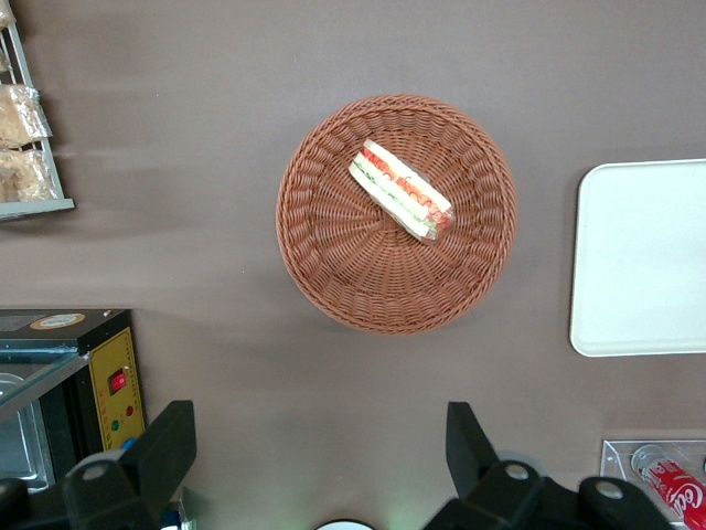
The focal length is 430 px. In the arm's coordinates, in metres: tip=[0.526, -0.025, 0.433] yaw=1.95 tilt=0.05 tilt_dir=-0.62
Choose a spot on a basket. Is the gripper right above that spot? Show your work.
Basket: pixel (361, 269)
Spot straight below the gripper: (359, 249)
Offset right in the image ≈ 0.003 m
Offset up in the image ≈ -0.029 m
Image right, in the arm's axes = (cos(yaw), sin(yaw)) = (cos(1.95), sin(1.95)) = (-0.370, 0.929)
Image up, in the arm's axes = (-sin(yaw), cos(yaw)) = (-0.929, -0.370)
Move = offset right × image right + offset up × image up = 0.003 × (-0.370, 0.929) + (-0.029) × (-0.929, -0.370) = (0.026, 0.014) m
Goal = tip + move = (0.526, -0.025) + (0.026, 0.014) = (0.552, -0.011) m
Distance to move = √(0.026² + 0.014²) = 0.030 m
Lined up (within 0.02 m)? 0.030 ≥ 0.02, so no
